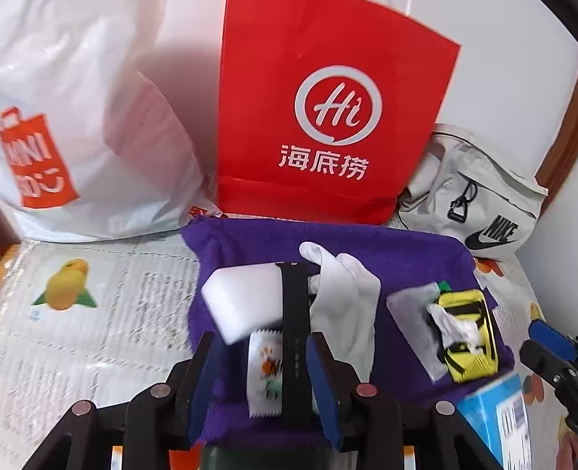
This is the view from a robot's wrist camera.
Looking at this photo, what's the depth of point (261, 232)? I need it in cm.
27.2 cm
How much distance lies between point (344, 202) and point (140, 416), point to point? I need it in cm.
30.1 cm
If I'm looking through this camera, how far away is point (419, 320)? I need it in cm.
26.2 cm
